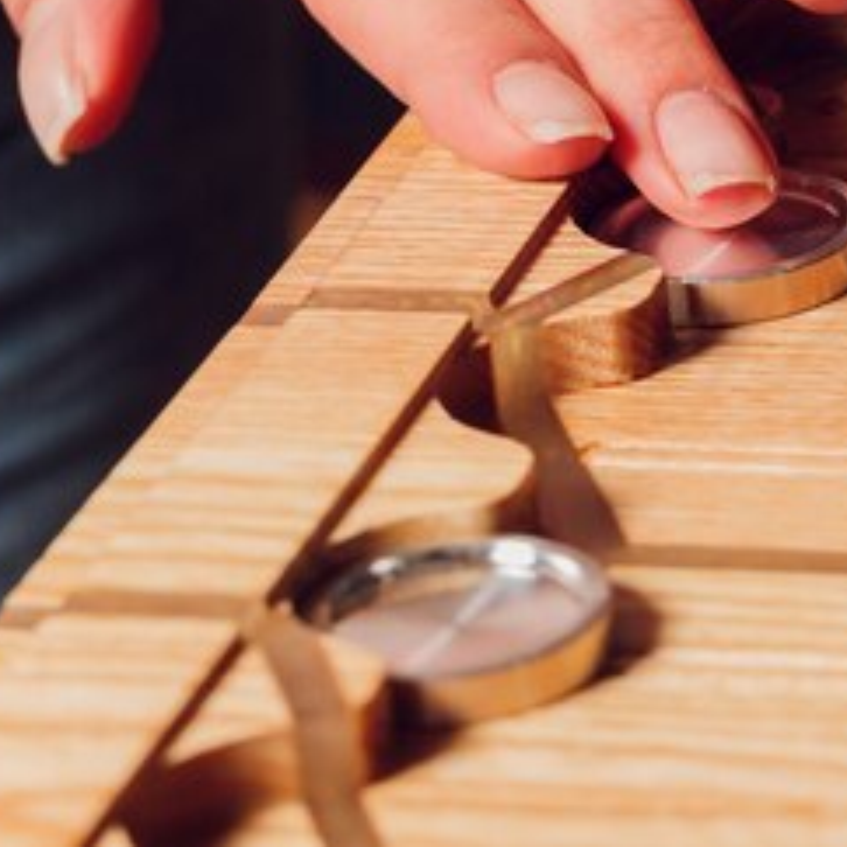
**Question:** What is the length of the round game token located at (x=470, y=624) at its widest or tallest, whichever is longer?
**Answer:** 2.8cm.

